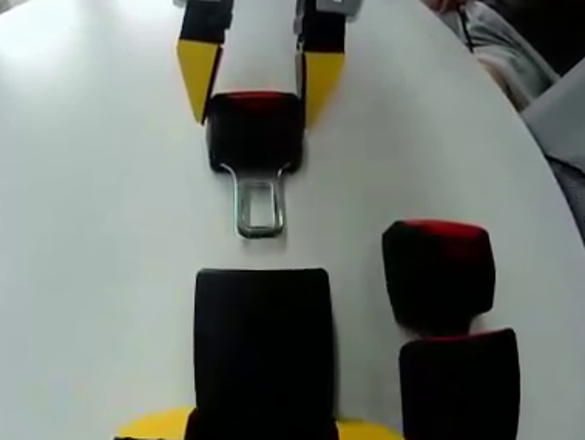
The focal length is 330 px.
1. Camera distance of the spot at (156, 101) (cm)?
around 19.9 cm
2. Camera distance of the spot at (227, 133) (cm)?
around 16.4 cm
3. Camera distance of the spot at (152, 198) (cm)?
around 15.9 cm
4. Camera distance of the spot at (497, 172) (cm)?
around 20.4 cm
5. Camera distance of the spot at (212, 366) (cm)?
around 9.2 cm
6. Camera distance of the spot at (456, 181) (cm)?
around 19.2 cm
7. What's the range from the camera to the spot at (524, 233) (cm)?
around 18.0 cm
